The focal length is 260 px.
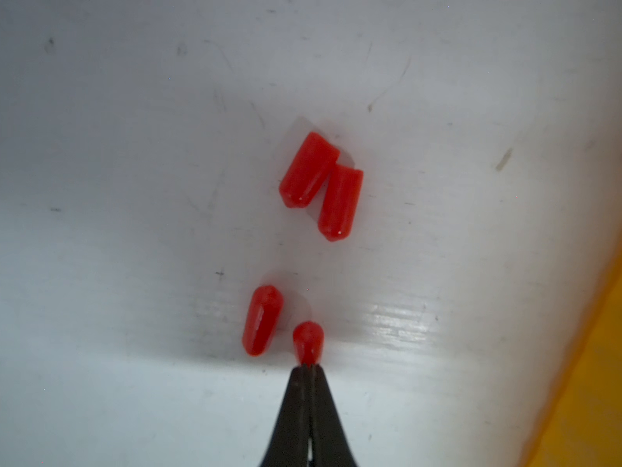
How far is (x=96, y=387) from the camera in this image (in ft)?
0.36

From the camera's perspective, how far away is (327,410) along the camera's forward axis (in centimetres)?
7.3

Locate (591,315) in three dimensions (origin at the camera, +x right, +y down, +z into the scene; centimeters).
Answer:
(11.0, 3.0, 10.3)

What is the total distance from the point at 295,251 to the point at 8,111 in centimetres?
10.9

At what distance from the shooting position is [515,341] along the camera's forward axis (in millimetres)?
106

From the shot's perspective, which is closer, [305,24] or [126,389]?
[305,24]

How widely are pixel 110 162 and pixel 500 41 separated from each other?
137mm

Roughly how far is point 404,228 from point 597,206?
0.228ft

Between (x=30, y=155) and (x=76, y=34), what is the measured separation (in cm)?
4.2

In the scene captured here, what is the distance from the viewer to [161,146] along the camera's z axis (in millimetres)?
91

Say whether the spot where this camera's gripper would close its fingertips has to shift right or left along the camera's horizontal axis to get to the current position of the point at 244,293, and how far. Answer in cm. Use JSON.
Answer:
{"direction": "left", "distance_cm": 2.5}

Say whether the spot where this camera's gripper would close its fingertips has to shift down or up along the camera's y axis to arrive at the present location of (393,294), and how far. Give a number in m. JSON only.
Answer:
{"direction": "up", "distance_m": 0.027}

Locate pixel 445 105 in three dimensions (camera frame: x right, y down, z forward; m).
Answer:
(0.045, -0.040, 0.088)

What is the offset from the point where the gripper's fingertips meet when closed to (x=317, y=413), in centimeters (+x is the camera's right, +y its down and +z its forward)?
(0.2, -0.3, -2.5)

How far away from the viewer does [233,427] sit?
0.379 feet

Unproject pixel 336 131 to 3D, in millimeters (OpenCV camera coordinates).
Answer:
(9, -33, 90)

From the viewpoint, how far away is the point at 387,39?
0.274ft

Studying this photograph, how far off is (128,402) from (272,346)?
0.07 meters

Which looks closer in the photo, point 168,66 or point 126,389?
point 168,66

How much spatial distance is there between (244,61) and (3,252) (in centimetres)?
11.3

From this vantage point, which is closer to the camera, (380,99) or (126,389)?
(380,99)

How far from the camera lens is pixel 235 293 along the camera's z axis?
10.2 centimetres

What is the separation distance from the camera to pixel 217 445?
4.62 inches

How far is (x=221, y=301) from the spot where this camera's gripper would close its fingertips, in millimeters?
43

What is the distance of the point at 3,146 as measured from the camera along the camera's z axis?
0.09m
